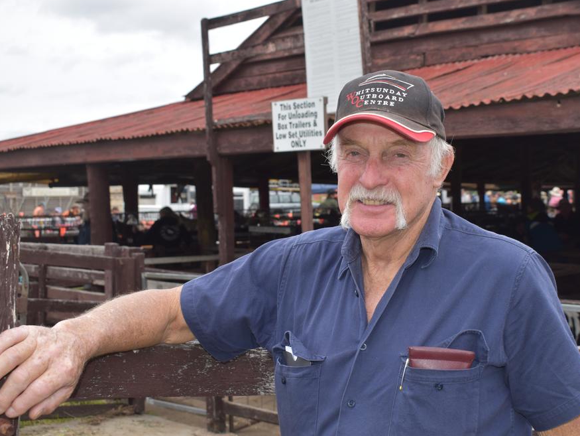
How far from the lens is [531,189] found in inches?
511

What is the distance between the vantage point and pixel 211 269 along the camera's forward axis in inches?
400

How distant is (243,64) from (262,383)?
33.7 ft

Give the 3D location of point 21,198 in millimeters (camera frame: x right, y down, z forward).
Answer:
(-20180, -1493, 50727)

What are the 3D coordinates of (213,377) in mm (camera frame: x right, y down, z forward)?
(-220, 461, 1930)

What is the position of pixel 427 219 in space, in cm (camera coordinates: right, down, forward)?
(37, 1, 182)

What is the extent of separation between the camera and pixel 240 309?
6.20 ft

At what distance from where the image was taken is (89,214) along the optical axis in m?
11.4

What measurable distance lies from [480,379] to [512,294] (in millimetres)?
216

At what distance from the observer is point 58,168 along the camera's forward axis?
1388 centimetres

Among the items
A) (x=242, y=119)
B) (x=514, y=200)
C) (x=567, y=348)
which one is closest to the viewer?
(x=567, y=348)

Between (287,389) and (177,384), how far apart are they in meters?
0.34

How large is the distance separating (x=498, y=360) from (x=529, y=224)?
8.28 metres

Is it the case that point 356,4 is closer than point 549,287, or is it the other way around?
point 549,287

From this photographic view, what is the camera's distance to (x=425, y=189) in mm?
1833

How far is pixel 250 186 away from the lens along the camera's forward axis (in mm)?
25247

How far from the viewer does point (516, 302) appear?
1558 millimetres

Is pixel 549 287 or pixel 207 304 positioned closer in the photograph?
pixel 549 287

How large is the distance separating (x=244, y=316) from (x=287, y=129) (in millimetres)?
4554

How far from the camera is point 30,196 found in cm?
5632

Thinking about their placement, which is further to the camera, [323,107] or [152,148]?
[152,148]

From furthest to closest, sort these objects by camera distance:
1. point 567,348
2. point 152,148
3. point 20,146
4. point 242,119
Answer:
point 20,146 → point 152,148 → point 242,119 → point 567,348

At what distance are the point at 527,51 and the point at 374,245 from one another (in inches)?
312
